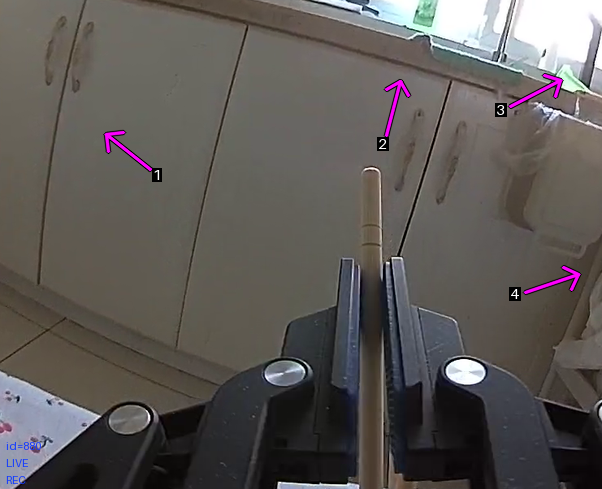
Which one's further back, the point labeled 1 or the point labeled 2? point labeled 1
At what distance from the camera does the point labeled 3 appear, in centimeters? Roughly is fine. 88
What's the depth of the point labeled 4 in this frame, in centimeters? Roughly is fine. 82
